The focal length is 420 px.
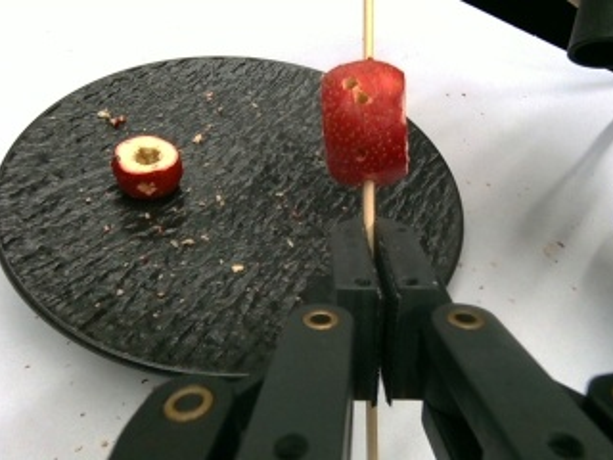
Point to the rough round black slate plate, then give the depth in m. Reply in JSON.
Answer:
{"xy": [94, 259], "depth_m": 0.164}

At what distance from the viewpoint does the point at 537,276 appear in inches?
8.21

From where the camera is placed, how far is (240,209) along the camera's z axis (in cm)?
20.0

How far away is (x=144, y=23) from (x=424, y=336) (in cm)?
34.0

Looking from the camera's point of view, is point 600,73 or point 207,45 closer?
point 207,45

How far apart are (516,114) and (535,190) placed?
0.091 m

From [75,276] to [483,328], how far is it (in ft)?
0.468

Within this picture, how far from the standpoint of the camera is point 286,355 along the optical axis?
0.209 ft

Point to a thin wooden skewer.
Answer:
(368, 204)

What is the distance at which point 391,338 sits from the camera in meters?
0.078

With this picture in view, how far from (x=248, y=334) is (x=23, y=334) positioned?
84mm

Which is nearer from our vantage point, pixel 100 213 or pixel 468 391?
pixel 468 391

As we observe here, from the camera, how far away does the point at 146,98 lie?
23.5 centimetres

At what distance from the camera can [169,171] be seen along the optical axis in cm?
18.8

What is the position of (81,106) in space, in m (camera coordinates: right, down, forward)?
(-0.114, -0.063, 0.216)

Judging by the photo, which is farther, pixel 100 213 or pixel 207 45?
pixel 207 45

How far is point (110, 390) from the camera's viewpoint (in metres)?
0.148

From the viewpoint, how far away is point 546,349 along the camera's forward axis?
180 mm

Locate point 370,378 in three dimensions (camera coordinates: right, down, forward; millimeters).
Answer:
(12, 29, 79)

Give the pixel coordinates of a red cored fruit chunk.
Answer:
(364, 119)
